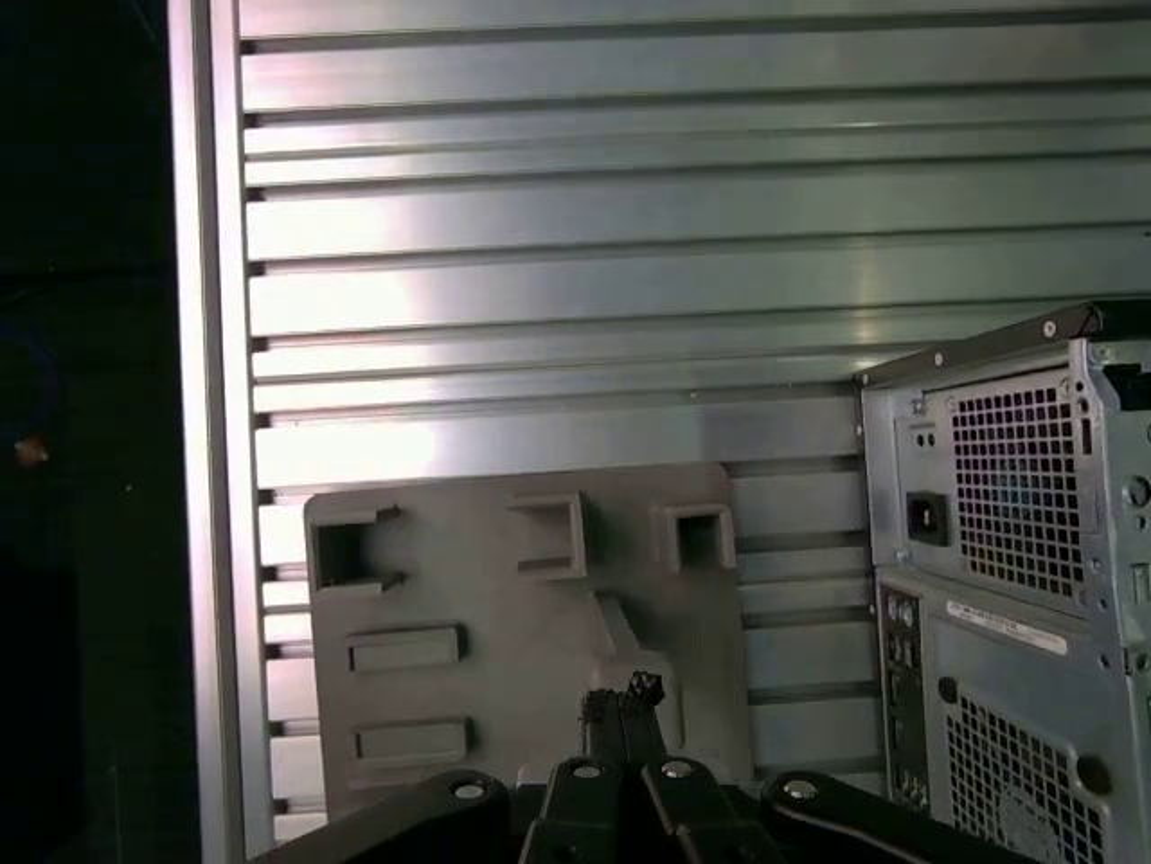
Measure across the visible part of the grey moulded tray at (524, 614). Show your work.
Actual span ~ 21.8 cm
Edge pixels: (316, 651), (743, 620)
Apparent span = sqrt((743 - 316)**2 + (651 - 620)**2) = 428 px
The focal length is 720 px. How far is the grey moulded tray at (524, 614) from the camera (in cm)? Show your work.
Distance = focal length * actual span / apparent span = 720 * 21.8 / 428 = 36.7 cm
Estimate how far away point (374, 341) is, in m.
0.37
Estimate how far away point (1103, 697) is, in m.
0.21
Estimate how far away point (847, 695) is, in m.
0.37
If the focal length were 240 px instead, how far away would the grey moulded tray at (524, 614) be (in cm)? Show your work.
Distance = focal length * actual span / apparent span = 240 * 21.8 / 428 = 12.2 cm
